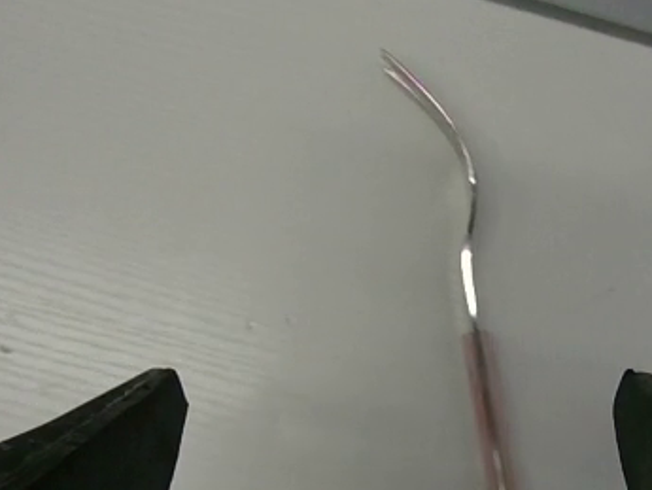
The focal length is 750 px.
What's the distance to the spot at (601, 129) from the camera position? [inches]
~10.6in
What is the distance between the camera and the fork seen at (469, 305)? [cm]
~25.5cm
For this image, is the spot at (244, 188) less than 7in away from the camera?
no
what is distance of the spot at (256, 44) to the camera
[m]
~0.272m
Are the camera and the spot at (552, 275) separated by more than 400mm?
no
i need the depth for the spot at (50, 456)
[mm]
~99mm
